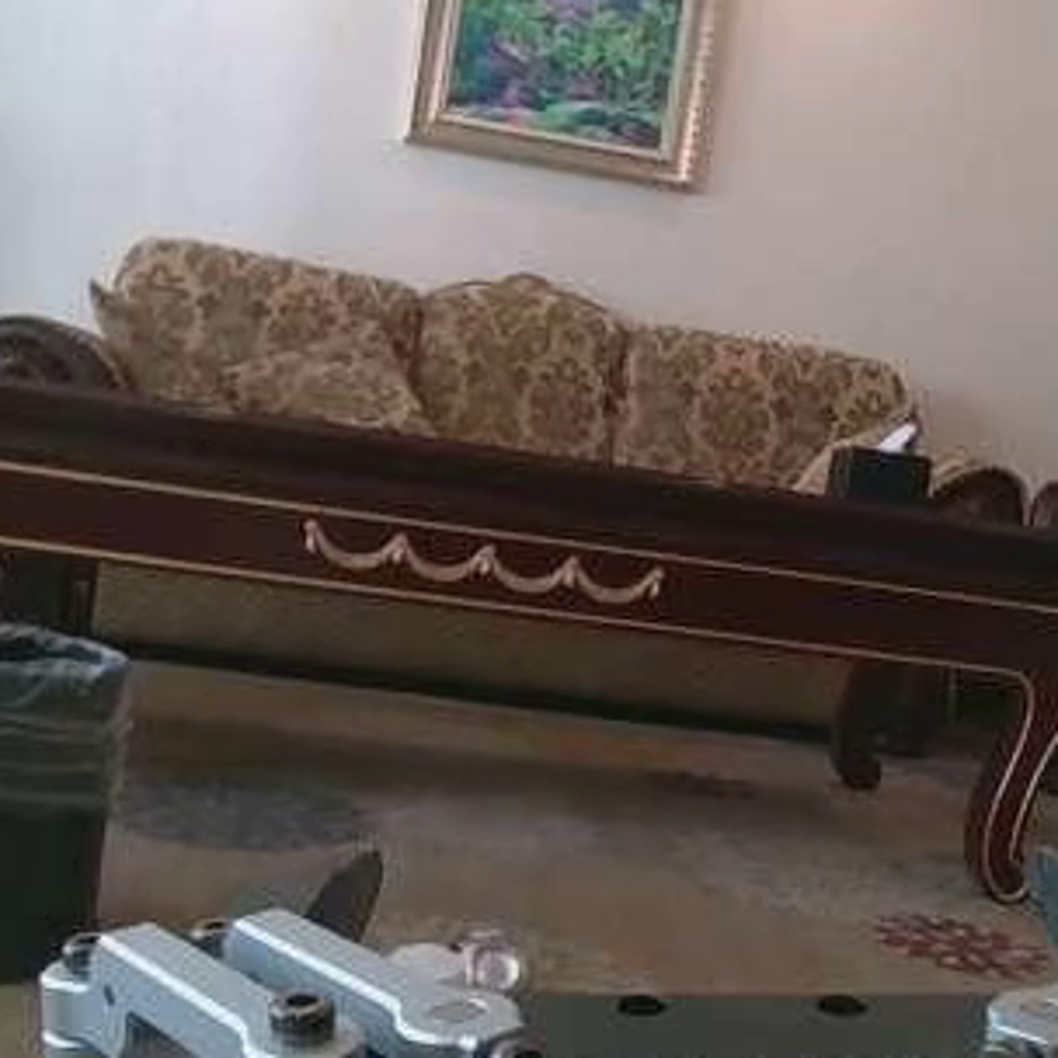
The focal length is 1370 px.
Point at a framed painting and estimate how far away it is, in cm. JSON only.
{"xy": [569, 50], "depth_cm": 373.2}
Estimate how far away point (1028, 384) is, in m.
3.950
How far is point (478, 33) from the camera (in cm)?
369.6
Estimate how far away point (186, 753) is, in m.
2.016
